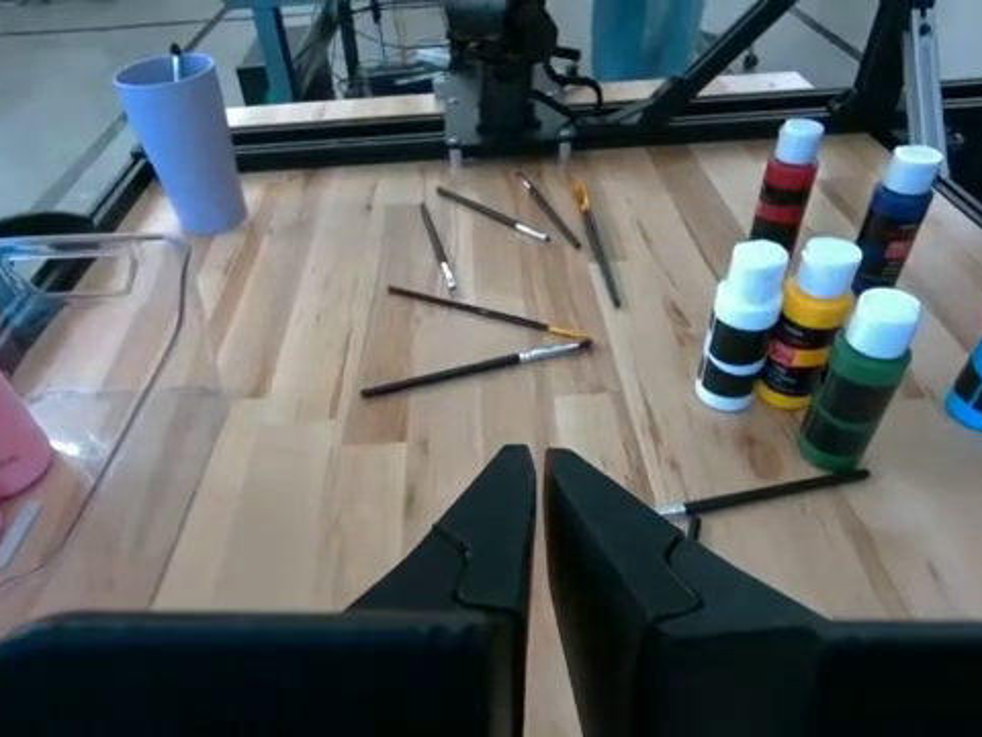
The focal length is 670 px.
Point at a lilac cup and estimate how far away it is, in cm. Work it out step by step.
Location: (185, 140)
Edges: (160, 56), (205, 235)
Size in pixels = √((205 - 160)² + (235 - 56)²) = 185 px
Real size ≈ 14.6 cm
Depth = focal length · real size / size in pixels = 670 · 14.6 / 185 = 52.9 cm
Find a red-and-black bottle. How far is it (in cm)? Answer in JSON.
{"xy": [790, 185], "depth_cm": 45.8}
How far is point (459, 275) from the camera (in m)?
0.510
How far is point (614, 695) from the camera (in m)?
0.069
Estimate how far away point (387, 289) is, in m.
0.498
